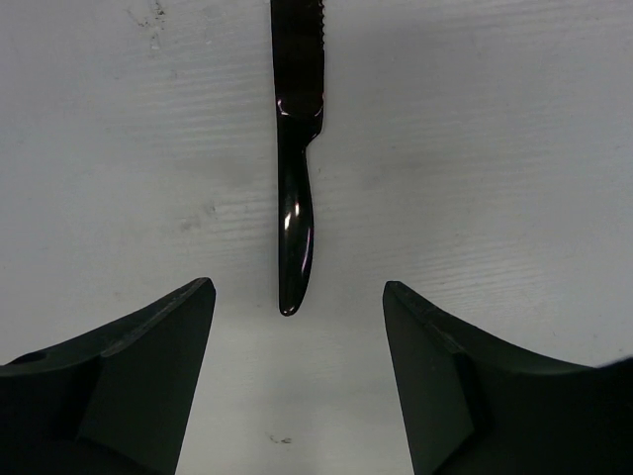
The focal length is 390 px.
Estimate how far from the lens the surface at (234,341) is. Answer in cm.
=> 22.7 centimeters
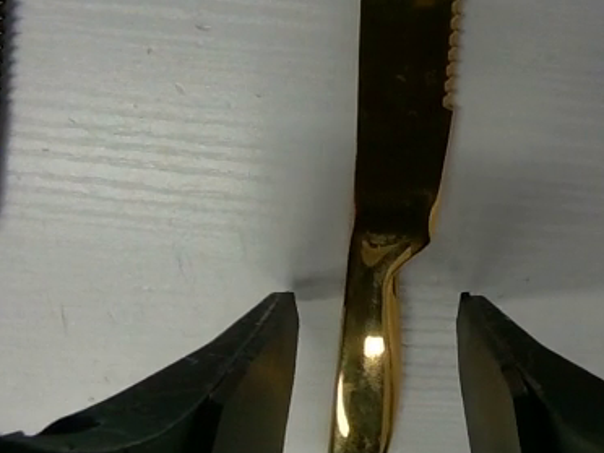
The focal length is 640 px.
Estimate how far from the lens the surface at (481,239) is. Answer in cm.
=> 14.2 centimeters
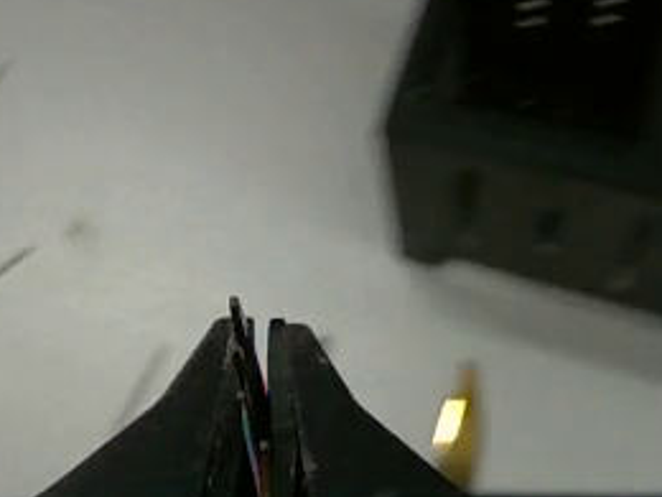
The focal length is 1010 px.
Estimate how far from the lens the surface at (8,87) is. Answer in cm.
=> 52.0 centimeters
